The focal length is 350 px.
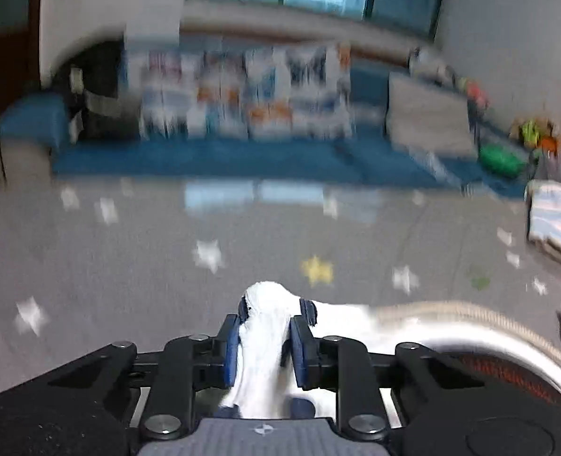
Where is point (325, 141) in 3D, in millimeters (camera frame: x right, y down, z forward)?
(213, -400, 1590)

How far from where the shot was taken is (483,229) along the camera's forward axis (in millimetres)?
369

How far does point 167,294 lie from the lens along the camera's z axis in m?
0.213

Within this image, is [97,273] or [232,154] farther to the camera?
[232,154]

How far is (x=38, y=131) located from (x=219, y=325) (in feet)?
3.467

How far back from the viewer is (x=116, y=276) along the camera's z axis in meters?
0.218

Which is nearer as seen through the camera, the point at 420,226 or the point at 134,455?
the point at 134,455

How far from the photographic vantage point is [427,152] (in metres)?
1.757

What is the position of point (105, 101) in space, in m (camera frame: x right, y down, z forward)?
(-0.643, -0.478, 1.130)

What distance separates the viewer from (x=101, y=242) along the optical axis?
9.61 inches

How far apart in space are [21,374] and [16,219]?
0.169 m

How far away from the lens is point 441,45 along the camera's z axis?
7.995 feet

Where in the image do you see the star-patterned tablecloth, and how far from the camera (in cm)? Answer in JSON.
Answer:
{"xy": [74, 264], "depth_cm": 21.7}

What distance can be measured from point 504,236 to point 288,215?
268mm

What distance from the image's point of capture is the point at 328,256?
0.275m

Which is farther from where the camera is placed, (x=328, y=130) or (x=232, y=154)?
(x=328, y=130)

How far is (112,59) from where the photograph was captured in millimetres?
1316

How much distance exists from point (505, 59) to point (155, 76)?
2.194 metres

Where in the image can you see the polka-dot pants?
(260, 359)
